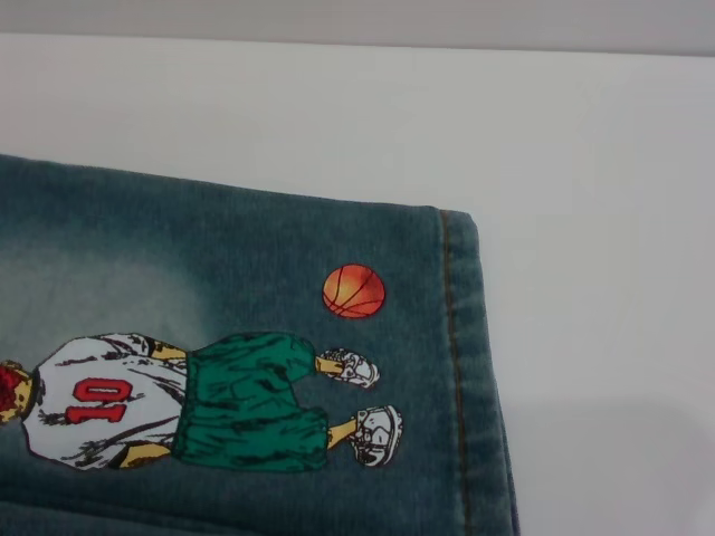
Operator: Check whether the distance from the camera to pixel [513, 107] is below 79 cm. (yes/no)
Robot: yes
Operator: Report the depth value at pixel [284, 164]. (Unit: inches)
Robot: 13.5 in
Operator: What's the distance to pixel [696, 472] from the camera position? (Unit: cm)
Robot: 26.0 cm
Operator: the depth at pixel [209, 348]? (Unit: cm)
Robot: 27.3 cm
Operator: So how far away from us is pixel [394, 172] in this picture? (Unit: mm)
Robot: 343 mm
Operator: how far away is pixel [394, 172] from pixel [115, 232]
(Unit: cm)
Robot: 13.6 cm
